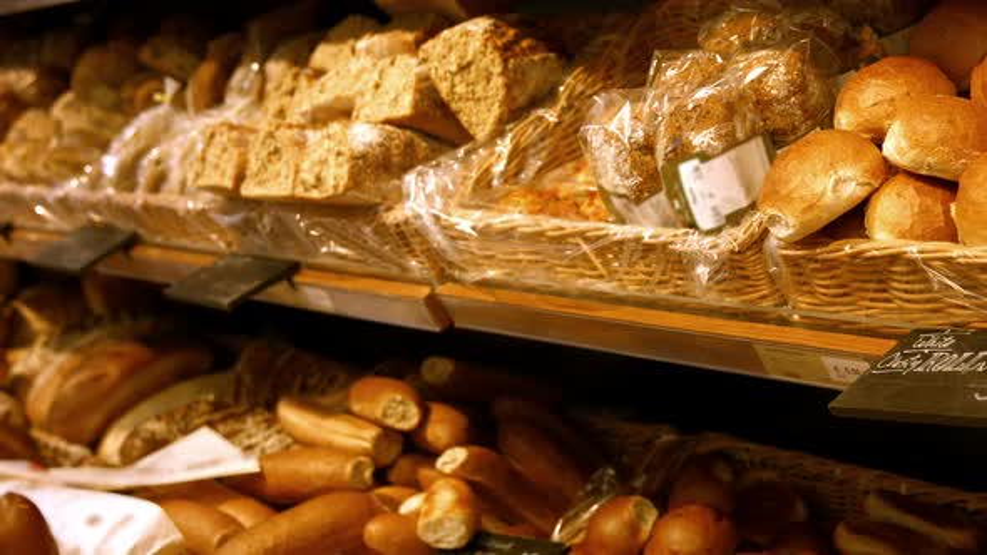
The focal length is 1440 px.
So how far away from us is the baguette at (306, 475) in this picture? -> 5.3 ft
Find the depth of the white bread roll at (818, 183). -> 3.8 ft
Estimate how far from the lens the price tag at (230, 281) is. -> 5.3 ft
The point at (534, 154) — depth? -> 4.9 ft
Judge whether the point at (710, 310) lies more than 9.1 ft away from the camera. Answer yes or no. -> No
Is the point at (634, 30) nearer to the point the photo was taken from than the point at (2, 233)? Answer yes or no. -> Yes
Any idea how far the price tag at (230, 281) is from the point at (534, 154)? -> 1.2 ft
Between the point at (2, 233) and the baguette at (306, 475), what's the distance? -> 2.6 ft
